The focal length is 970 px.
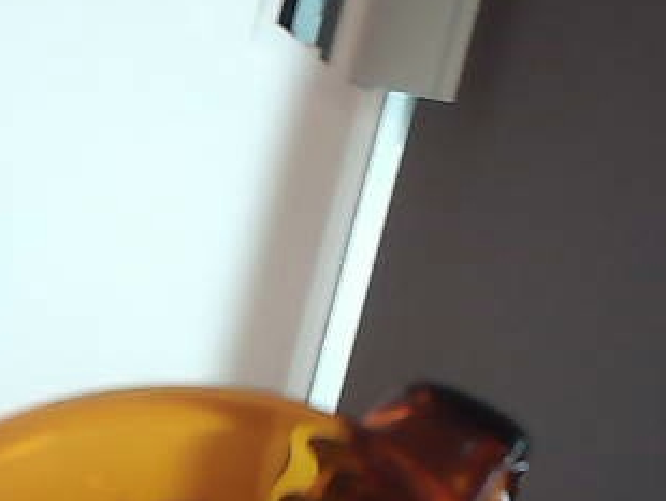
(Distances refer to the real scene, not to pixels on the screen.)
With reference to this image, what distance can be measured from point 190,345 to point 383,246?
14.1cm

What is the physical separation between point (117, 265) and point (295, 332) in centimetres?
16.8

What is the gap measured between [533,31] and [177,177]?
0.218 m

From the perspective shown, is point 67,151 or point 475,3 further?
point 475,3

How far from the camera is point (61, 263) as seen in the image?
12.77 inches

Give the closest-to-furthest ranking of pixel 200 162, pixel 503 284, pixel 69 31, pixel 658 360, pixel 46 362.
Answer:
pixel 69 31
pixel 46 362
pixel 200 162
pixel 658 360
pixel 503 284

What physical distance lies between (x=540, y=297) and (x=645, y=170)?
7.7 centimetres

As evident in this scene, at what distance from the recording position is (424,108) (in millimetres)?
517

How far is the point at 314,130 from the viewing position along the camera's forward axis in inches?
18.74

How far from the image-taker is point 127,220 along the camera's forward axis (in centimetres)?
35.4

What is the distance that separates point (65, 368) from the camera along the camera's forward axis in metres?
0.339

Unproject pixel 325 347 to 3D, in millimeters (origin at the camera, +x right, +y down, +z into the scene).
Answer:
(-4, 54, 543)

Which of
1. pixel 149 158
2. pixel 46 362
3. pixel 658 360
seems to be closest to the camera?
pixel 46 362

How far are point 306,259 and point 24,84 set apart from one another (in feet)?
0.755

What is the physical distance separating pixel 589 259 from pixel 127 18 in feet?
0.832

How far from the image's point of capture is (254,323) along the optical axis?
0.464m

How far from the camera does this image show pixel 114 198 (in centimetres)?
34.4

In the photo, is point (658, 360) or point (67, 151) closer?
point (67, 151)

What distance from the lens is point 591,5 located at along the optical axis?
1.603ft

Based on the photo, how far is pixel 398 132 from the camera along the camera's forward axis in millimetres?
543

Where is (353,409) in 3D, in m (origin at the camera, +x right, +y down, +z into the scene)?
(0.011, 0.083, 0.510)

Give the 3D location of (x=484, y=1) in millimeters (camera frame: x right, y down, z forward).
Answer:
(78, -129, 511)

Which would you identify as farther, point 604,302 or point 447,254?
point 447,254
